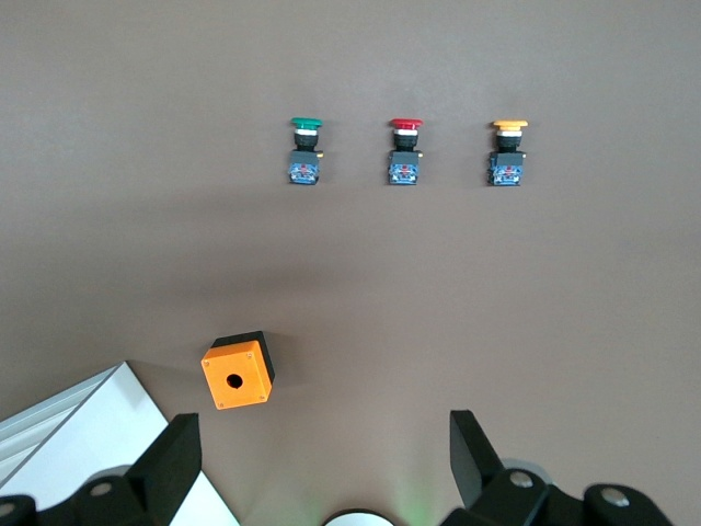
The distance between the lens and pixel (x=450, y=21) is 49.1 cm.
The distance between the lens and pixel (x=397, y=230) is 56.4 cm.
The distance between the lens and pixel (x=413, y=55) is 50.2 cm.
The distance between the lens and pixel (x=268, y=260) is 57.6 cm.
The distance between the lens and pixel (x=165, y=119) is 52.5 cm.
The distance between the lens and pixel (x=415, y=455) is 66.7 cm.
